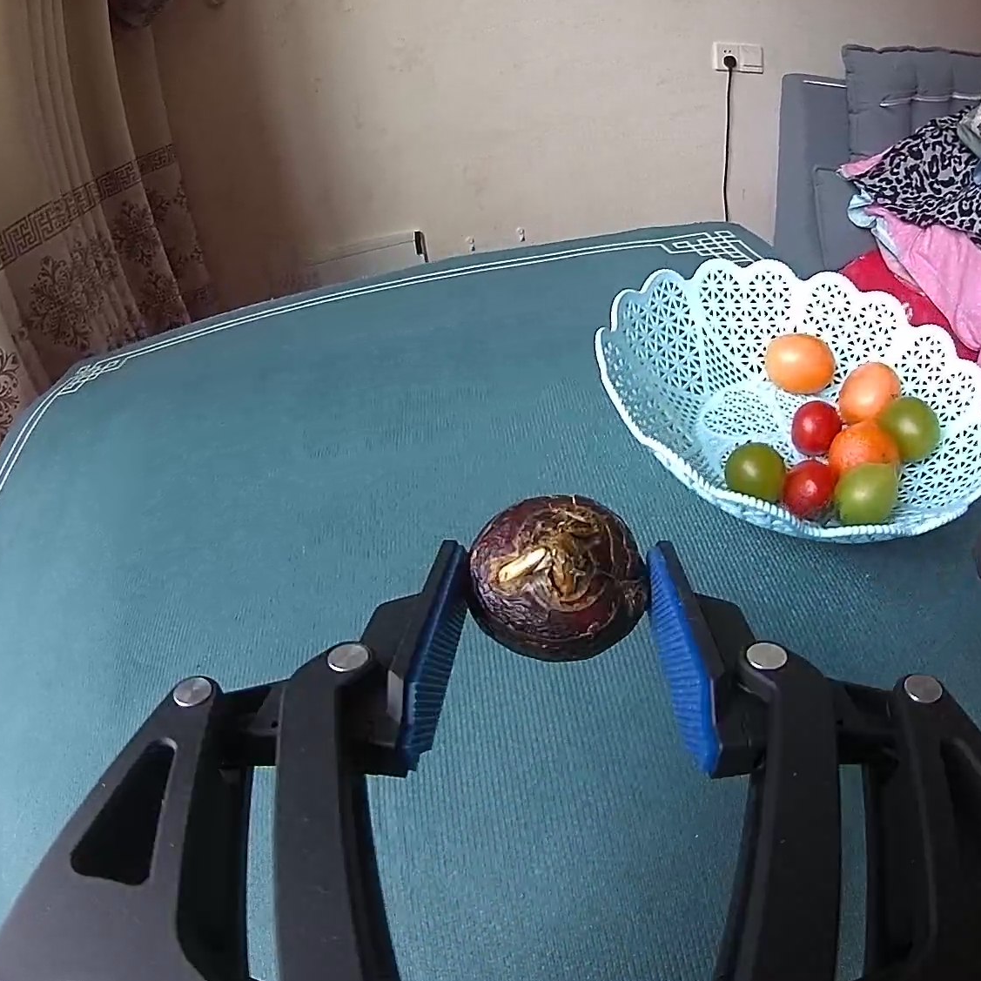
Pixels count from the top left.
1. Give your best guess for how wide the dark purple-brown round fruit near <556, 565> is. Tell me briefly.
It's about 1.5 inches across.
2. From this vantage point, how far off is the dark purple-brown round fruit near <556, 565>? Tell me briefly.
Maybe 4.2 inches.
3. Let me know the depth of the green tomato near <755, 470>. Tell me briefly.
I'd estimate 9.0 inches.
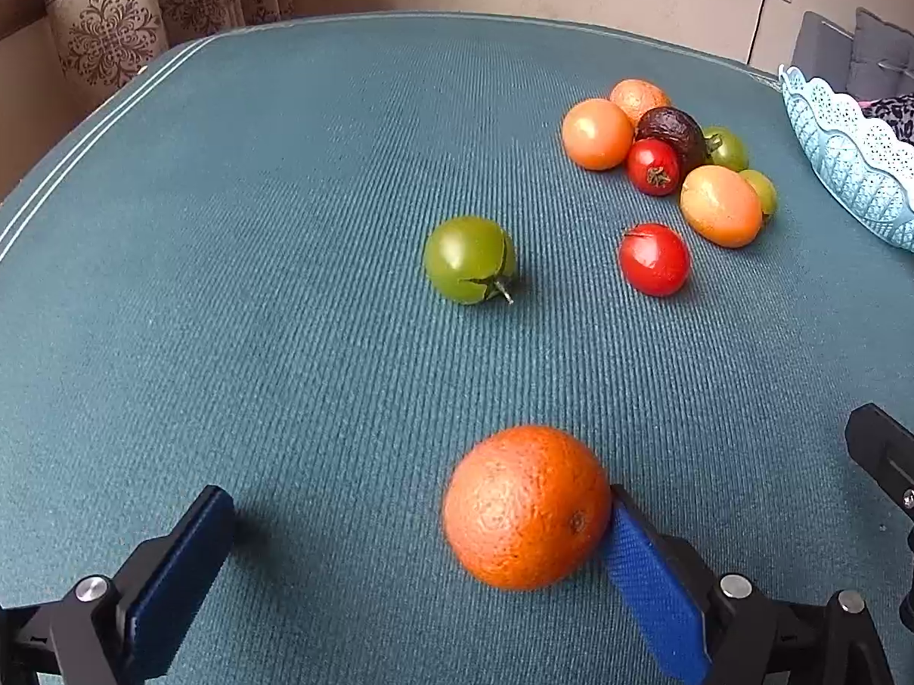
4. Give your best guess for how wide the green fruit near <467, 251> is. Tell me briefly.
It's about 1.2 inches across.
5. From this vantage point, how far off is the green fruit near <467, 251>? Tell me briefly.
Maybe 5.6 inches.
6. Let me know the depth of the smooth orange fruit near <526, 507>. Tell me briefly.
I'd estimate 3.5 inches.
